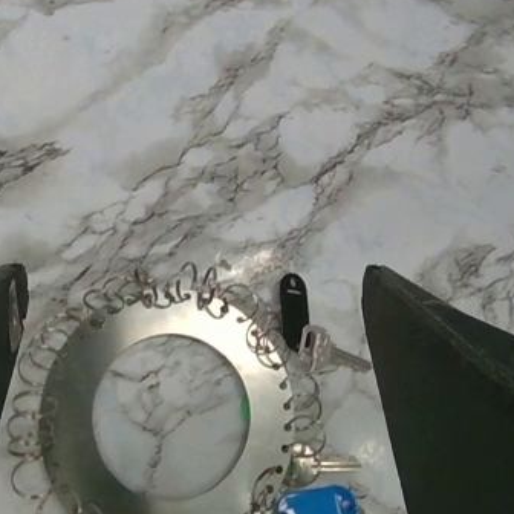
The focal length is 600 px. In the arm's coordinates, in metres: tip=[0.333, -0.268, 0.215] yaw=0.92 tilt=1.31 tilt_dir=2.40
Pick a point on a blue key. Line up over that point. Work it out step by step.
Blue key: pixel (314, 511)
Going straight down, the gripper lands at: (96, 384)
Error right in the picture ~ 0.119 m
Error up in the picture ~ -0.064 m
Picture right, in the arm's axes = (cos(yaw), sin(yaw)) = (cos(0.92), sin(0.92)) = (0.606, 0.796)
Picture up, in the arm's axes = (-sin(yaw), cos(yaw)) = (-0.796, 0.606)
Move = error right * picture right + error up * picture up = 0.119 * (0.606, 0.796) + (-0.064) * (-0.796, 0.606) = (0.123, 0.056) m
Goal = tip + move = (0.333, -0.268) + (0.123, 0.056) = (0.456, -0.212) m
Distance to move = sqrt(0.123**2 + 0.056**2) = 0.135 m
Lined up before moving (within 0.02 m)? 0.135 >= 0.02, so no
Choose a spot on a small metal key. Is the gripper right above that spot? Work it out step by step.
Small metal key: pixel (317, 351)
Going straight down, the gripper lands at: (96, 384)
Error right in the picture ~ 0.129 m
Error up in the picture ~ 0.023 m
Picture right, in the arm's axes = (cos(yaw), sin(yaw)) = (cos(0.92), sin(0.92)) = (0.606, 0.796)
Picture up, in the arm's axes = (-sin(yaw), cos(yaw)) = (-0.796, 0.606)
Move = error right * picture right + error up * picture up = 0.129 * (0.606, 0.796) + 0.023 * (-0.796, 0.606) = (0.060, 0.117) m
Goal = tip + move = (0.333, -0.268) + (0.060, 0.117) = (0.393, -0.151) m
Distance to move = sqrt(0.060**2 + 0.117**2) = 0.131 m
Lined up (within 0.02 m)? 0.131 >= 0.02, so no
